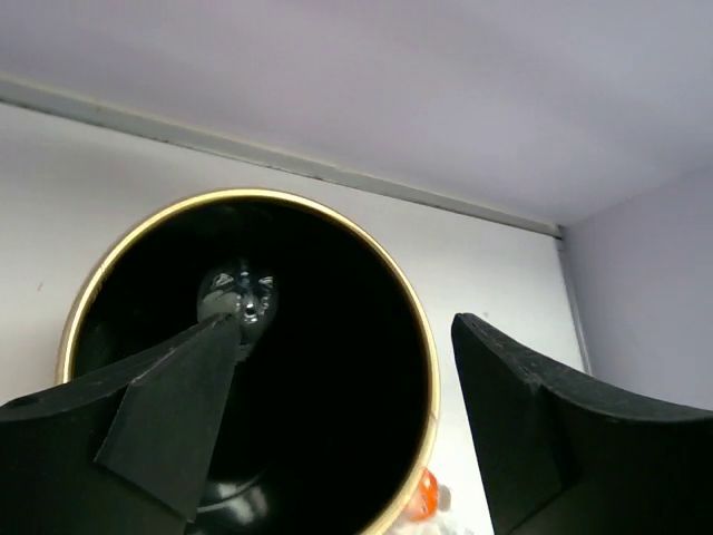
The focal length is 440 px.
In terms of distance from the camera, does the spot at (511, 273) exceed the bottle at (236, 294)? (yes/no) yes
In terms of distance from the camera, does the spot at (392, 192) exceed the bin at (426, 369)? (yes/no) yes
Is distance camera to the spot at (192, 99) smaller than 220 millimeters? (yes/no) no
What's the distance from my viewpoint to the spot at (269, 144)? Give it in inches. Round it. around 24 inches
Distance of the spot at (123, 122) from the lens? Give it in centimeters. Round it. around 52 centimeters
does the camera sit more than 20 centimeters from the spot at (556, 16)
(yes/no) yes
